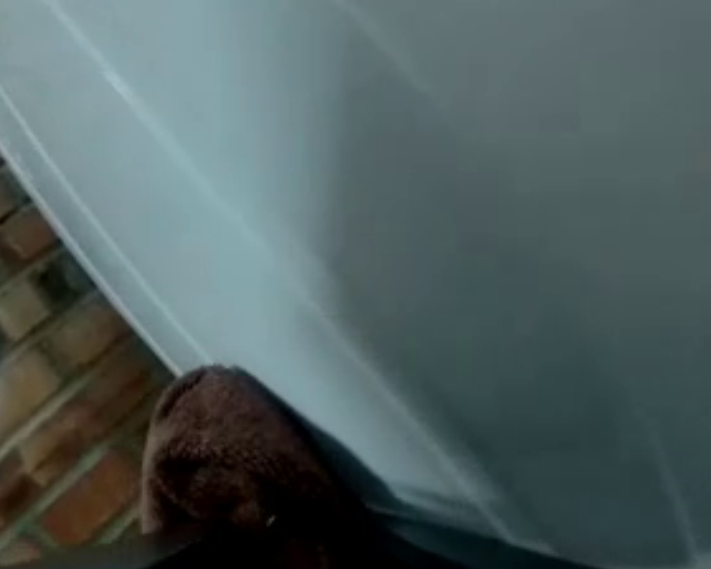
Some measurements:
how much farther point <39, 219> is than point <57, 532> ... 7.2cm.
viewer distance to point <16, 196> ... 29.8cm.
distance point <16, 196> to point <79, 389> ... 21.1cm.
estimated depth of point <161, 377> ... 32.4cm.
